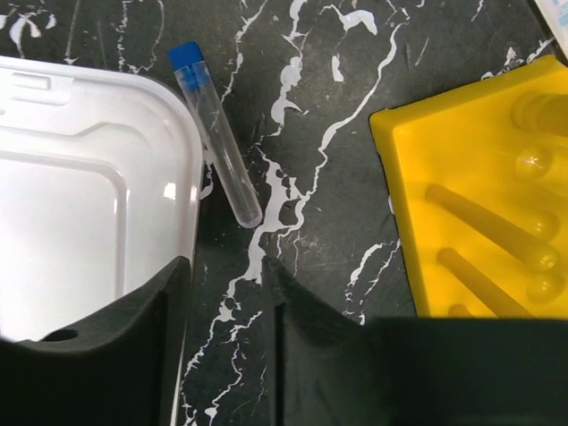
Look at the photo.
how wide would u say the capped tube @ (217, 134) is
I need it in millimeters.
It measures about 13 millimeters.
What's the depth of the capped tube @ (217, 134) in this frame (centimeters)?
Roughly 17.6 centimeters.
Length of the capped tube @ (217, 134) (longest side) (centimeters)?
Approximately 8.7 centimeters.
